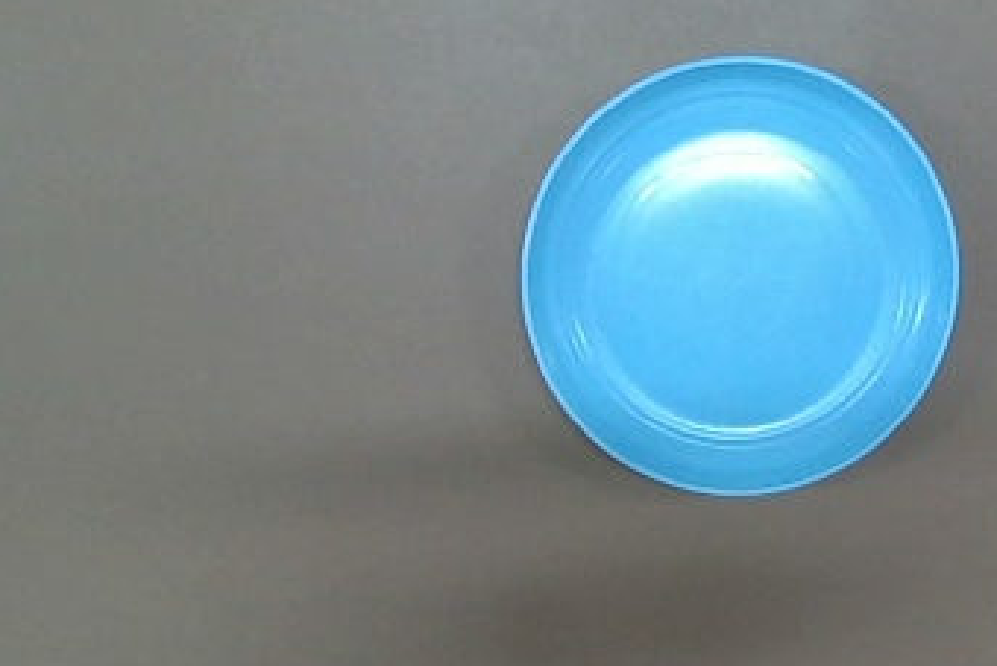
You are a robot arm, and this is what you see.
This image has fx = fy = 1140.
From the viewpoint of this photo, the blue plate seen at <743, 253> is 53 cm away.
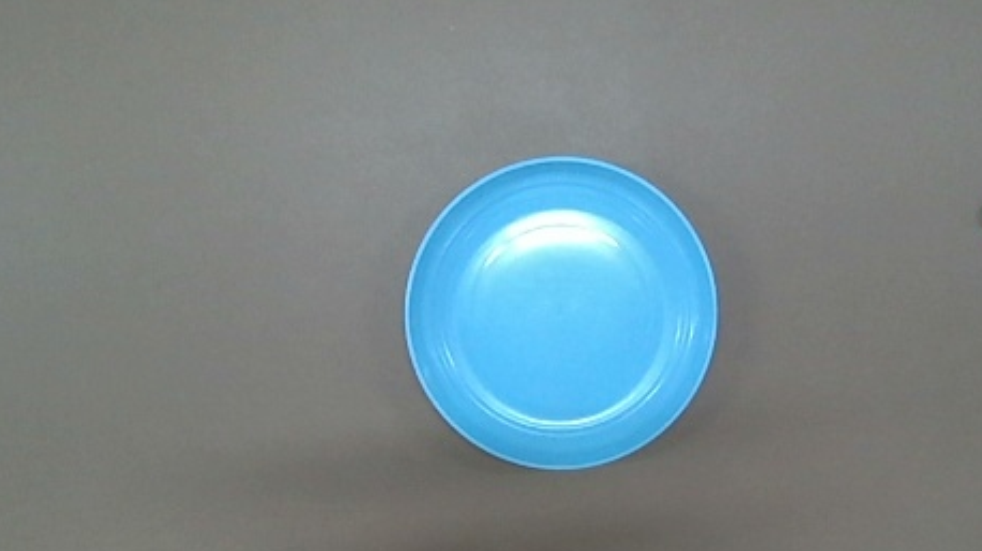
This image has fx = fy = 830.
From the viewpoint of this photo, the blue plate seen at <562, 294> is 54 cm away.
